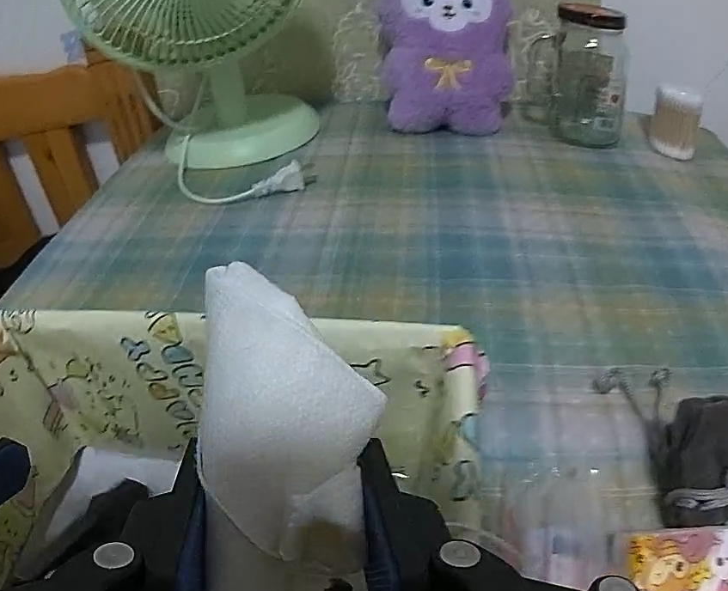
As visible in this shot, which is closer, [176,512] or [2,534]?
[176,512]

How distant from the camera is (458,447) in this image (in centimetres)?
13.7

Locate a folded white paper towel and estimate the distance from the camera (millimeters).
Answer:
[274, 400], 97 millimeters

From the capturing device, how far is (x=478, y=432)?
141 mm

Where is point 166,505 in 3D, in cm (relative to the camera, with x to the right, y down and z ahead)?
(-3.6, 3.9, 8.7)

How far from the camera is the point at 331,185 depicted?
457 millimetres

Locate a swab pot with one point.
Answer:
(676,123)

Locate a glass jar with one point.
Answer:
(584, 72)

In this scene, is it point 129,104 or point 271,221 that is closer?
point 271,221

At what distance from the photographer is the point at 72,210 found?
73.2cm

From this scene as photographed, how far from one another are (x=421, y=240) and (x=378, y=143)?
18.0 centimetres

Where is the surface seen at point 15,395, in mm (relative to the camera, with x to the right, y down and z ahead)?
(-151, 43, 192)

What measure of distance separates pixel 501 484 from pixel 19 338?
0.226 metres

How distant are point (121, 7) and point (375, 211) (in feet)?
0.887

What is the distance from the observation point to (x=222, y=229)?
0.415m

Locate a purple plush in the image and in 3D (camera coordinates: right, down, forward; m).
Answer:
(444, 38), at (0.087, -0.252, 0.477)

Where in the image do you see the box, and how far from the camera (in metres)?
[77,381], 0.202 metres

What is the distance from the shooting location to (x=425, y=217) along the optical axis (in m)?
0.410

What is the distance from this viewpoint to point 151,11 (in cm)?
36.4

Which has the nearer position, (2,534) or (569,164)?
(2,534)

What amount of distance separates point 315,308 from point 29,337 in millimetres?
179

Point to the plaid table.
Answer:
(541,246)

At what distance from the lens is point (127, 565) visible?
69mm
